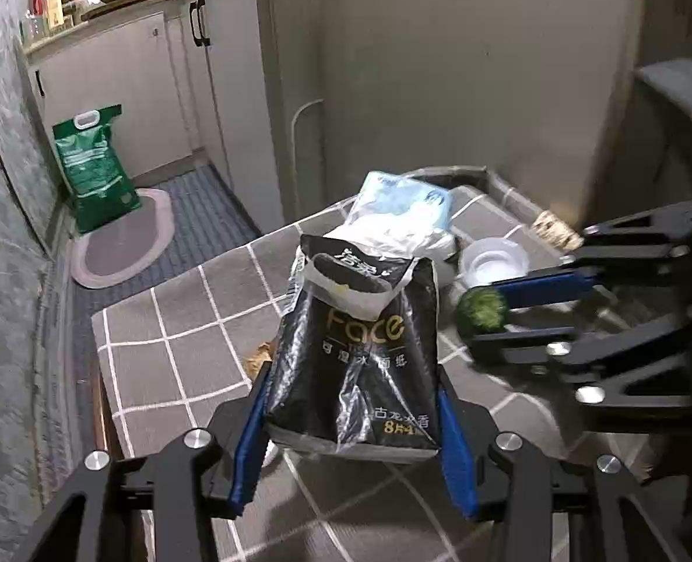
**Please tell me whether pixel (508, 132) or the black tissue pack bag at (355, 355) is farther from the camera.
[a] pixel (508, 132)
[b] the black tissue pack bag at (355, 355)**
a

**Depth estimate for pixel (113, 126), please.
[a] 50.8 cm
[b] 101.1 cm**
b

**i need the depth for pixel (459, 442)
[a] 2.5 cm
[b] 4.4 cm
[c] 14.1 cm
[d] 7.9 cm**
d

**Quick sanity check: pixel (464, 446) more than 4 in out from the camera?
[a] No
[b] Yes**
a

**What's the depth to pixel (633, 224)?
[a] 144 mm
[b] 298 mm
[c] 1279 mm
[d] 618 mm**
a

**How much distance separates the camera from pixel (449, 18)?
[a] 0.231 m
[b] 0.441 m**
a

